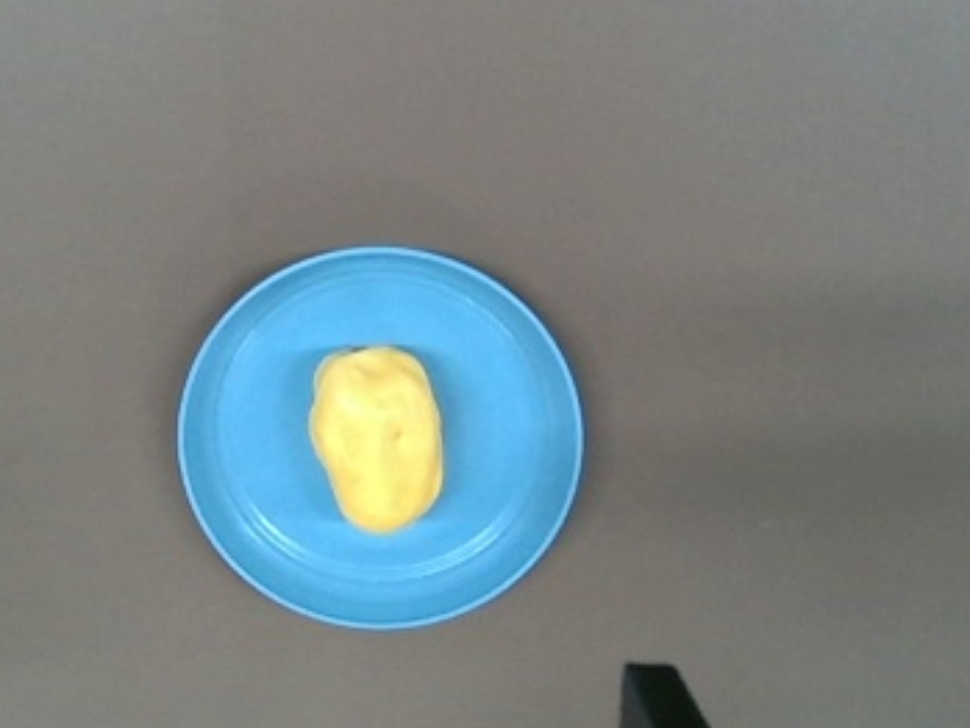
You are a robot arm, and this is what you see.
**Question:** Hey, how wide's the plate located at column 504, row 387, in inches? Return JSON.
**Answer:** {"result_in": 7.9}

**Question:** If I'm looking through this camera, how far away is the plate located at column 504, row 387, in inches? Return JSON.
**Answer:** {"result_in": 21.0}

